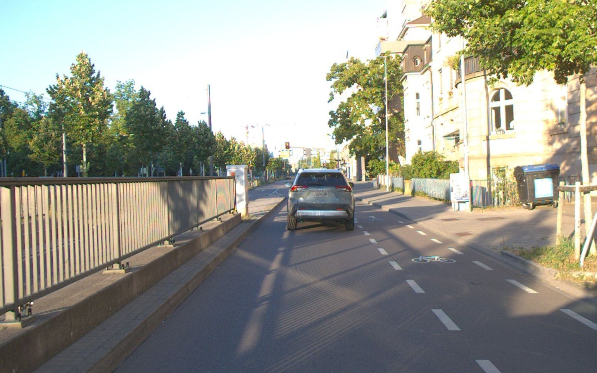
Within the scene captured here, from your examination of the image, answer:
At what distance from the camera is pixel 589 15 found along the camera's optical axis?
31.0 ft

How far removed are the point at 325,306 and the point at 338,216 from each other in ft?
28.5

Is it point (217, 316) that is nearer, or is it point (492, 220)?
point (217, 316)

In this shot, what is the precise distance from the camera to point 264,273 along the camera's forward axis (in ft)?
32.8

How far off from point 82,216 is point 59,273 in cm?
66

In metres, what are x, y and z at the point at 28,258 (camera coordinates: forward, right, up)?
(4.77, -2.02, -0.51)

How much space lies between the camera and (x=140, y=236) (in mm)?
7931

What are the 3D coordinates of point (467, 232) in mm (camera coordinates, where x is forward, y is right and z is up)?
(15980, 4341, -1122)

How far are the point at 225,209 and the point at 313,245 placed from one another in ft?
9.14

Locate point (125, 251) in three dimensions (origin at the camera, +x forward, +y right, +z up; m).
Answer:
(7.27, -1.98, -0.71)

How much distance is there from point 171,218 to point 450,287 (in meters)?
4.29

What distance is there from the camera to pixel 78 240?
19.1 feet

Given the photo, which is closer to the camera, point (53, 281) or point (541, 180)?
point (53, 281)

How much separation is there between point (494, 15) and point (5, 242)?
8674 millimetres

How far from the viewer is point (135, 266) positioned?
7.82 metres

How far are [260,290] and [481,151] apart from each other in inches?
832

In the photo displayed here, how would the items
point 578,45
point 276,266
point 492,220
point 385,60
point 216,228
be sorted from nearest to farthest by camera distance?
point 578,45 → point 276,266 → point 216,228 → point 492,220 → point 385,60

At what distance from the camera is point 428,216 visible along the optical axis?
2204cm

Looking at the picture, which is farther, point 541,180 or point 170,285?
point 541,180

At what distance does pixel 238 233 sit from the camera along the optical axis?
15373 mm

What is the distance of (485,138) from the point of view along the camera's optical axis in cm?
2714

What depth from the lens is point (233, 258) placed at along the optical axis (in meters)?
11.9

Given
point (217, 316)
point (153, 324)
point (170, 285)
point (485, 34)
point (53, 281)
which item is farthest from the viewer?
point (485, 34)
